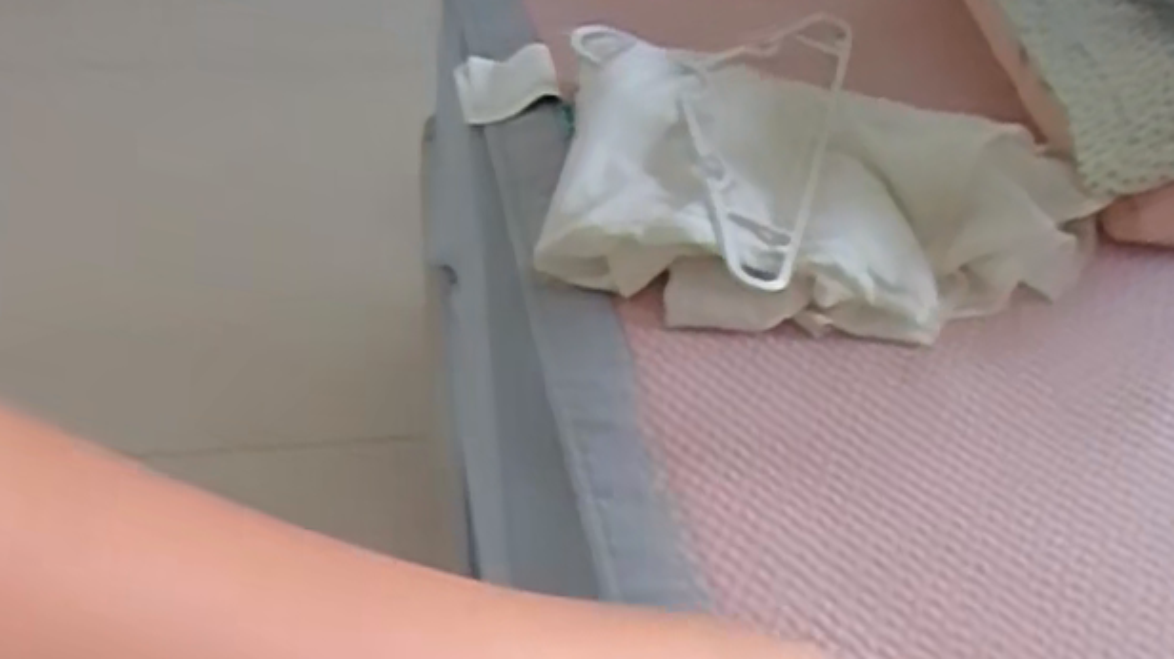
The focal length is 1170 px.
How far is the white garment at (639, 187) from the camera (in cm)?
80.2
